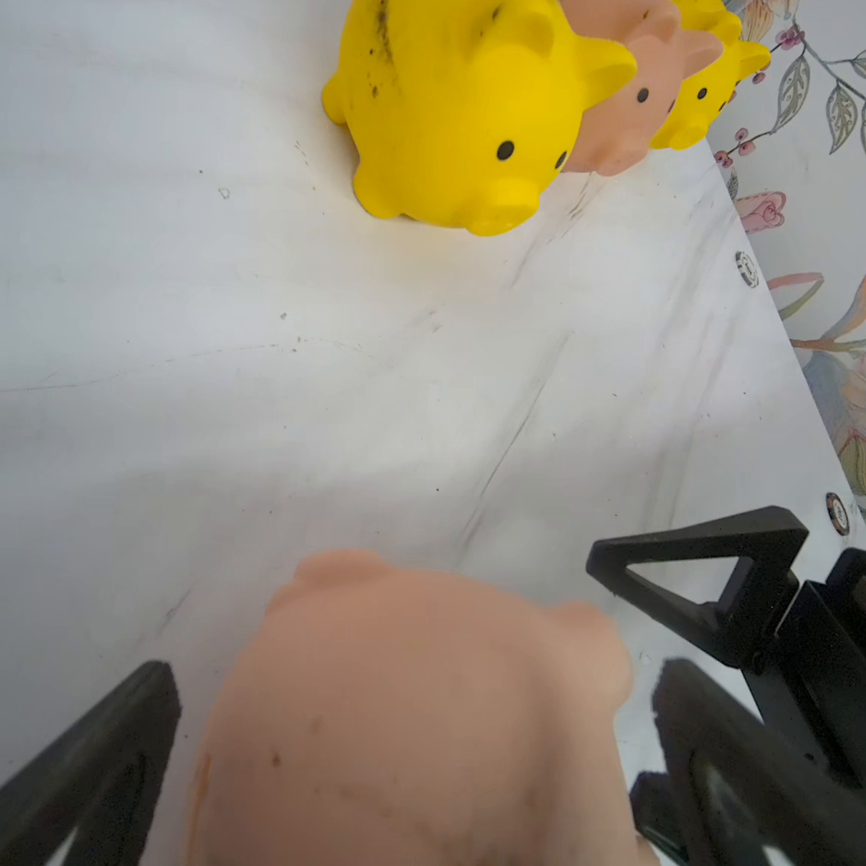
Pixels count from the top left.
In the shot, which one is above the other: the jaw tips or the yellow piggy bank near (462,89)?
the yellow piggy bank near (462,89)
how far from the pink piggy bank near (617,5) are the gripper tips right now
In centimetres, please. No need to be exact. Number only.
30
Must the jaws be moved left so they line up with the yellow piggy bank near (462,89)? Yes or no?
no
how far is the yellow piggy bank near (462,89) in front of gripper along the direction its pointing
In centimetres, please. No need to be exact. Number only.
15
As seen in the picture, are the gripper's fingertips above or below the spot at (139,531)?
below
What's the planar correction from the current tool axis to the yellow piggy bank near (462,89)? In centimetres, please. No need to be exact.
right: 2; up: 10
